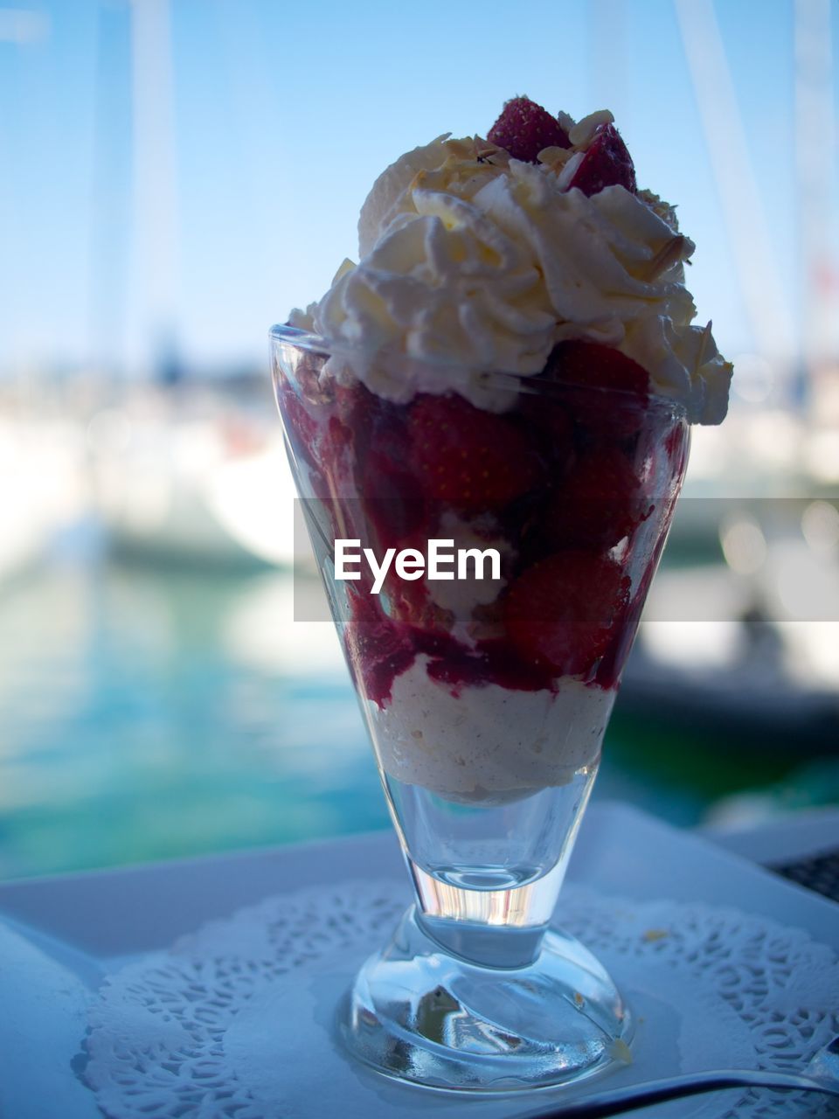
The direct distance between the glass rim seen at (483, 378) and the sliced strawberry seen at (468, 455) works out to 18 mm.
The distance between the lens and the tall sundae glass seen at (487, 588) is 372 mm.
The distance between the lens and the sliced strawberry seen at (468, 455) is 362 mm.
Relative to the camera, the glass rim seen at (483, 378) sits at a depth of 362 mm.
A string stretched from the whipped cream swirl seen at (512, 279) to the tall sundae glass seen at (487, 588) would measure 72 mm.
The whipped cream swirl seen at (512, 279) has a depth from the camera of 373 mm.
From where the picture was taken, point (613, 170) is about 401 mm away.
